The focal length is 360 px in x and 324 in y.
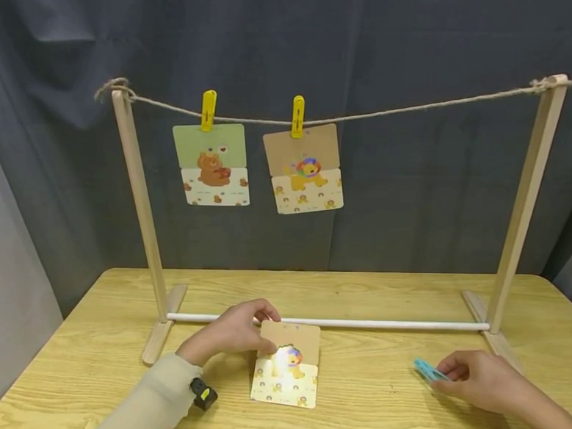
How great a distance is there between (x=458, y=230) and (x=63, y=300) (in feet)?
2.722

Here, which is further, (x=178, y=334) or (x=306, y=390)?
(x=178, y=334)

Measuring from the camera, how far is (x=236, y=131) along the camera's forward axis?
48.2 centimetres

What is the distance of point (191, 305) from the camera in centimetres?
71.7

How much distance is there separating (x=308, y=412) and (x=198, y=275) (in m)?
0.431

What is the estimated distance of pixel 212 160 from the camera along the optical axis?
1.654 feet

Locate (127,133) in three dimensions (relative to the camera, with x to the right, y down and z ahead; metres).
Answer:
(-0.219, -0.125, 0.486)

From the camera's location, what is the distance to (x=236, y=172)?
513 mm

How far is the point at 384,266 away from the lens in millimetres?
811

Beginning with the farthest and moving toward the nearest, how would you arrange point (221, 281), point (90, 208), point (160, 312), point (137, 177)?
point (221, 281) → point (90, 208) → point (160, 312) → point (137, 177)

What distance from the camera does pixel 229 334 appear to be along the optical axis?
0.490 m

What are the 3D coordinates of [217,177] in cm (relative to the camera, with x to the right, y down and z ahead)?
(-9.9, -6.0, 51.8)

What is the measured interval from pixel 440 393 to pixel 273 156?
1.477ft

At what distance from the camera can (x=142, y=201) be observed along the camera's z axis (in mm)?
538

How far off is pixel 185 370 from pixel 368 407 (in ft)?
0.903

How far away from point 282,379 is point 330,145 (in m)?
0.389

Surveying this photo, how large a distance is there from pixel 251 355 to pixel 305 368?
9.2 cm

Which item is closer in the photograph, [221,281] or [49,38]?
[49,38]

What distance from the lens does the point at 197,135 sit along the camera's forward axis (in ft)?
1.600

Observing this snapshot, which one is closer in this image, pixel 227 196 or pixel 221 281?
pixel 227 196

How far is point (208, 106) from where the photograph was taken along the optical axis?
461 millimetres

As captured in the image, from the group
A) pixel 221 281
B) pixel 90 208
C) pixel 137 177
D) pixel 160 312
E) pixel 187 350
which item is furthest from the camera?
pixel 221 281

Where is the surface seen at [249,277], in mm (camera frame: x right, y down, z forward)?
(-84, 161, 817)
